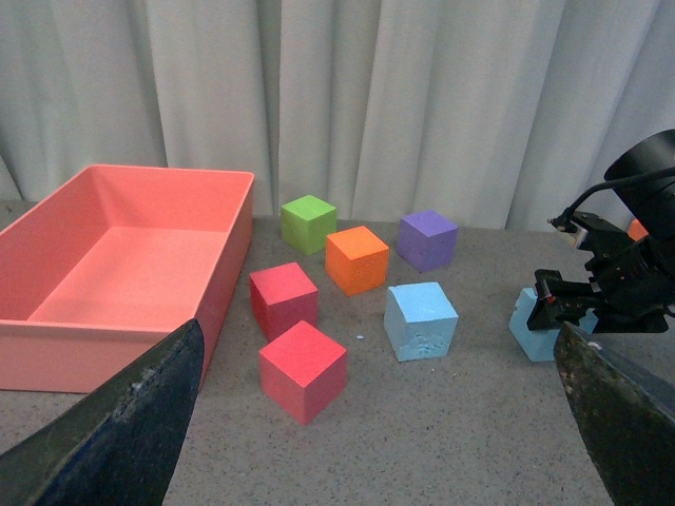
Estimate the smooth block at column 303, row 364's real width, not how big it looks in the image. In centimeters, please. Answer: The physical width of the smooth block at column 303, row 364 comes out to 8.1 cm.
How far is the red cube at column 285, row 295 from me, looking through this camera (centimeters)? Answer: In camera coordinates, the red cube at column 285, row 295 has a depth of 45.4 cm.
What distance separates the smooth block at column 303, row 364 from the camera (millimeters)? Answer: The smooth block at column 303, row 364 appears at a camera distance of 376 mm.
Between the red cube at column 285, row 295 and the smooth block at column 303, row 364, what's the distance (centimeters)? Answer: The real-world distance between the red cube at column 285, row 295 and the smooth block at column 303, row 364 is approximately 9.9 cm.
